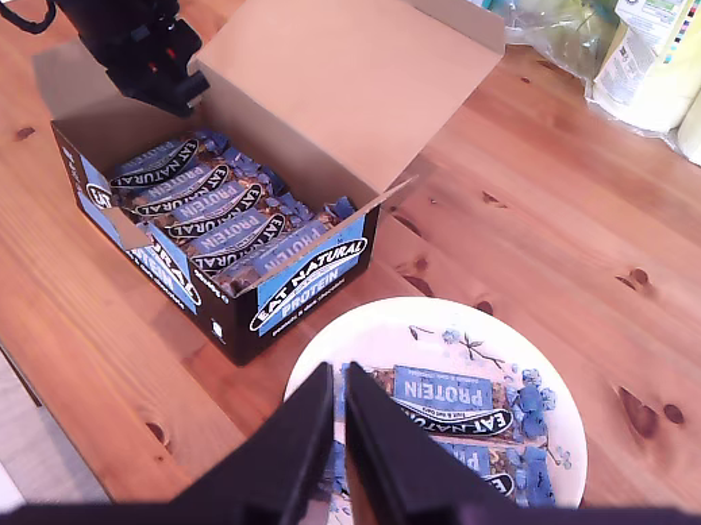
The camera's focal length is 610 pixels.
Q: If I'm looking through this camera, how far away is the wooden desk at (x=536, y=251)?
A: about 551 millimeters
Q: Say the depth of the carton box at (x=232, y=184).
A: about 539 millimeters
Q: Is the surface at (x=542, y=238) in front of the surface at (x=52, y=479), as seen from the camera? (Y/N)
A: Y
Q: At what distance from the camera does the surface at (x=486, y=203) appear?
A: about 586 millimeters
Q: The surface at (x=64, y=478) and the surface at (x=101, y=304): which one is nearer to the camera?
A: the surface at (x=101, y=304)
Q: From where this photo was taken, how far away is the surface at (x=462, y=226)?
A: about 563 millimeters
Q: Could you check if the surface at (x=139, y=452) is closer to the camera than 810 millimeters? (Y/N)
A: Y
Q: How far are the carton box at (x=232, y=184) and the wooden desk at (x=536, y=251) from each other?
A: about 277 millimeters
